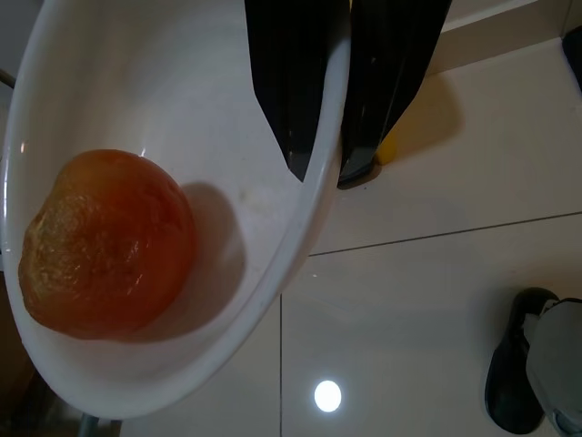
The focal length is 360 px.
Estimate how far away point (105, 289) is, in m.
0.111
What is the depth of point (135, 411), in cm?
9.8
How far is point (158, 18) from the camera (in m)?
0.148
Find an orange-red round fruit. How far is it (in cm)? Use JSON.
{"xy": [107, 240], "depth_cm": 11.1}
